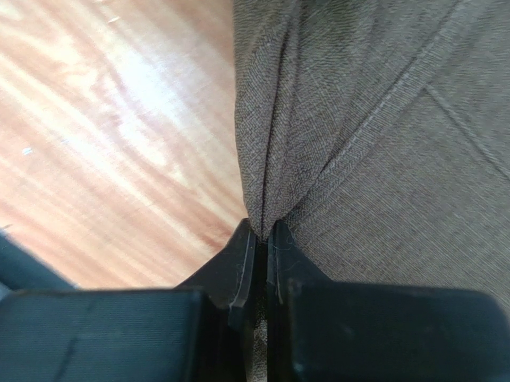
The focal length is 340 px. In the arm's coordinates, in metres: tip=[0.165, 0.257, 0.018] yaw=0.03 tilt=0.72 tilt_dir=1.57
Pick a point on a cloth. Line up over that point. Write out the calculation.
Cloth: at (419, 120)
Going straight down, the gripper lands at: (259, 225)
Gap right in the picture ≈ 0.069 m
Gap up in the picture ≈ 0.046 m
Picture right, in the arm's axes = (cos(yaw), sin(yaw)) = (cos(0.03), sin(0.03)) = (1.000, 0.030)
Picture up, in the arm's axes = (-sin(yaw), cos(yaw)) = (-0.030, 1.000)
Move = gap right · picture right + gap up · picture up = 0.069 · (1.000, 0.030) + 0.046 · (-0.030, 1.000) = (0.068, 0.048) m
New position = tip + move = (0.165, 0.257) + (0.068, 0.048) = (0.233, 0.305) m
Length of the move = √(0.068² + 0.048²) = 0.083 m
Lined up before moving (within 0.02 m)? 0.083 ≥ 0.02, so no
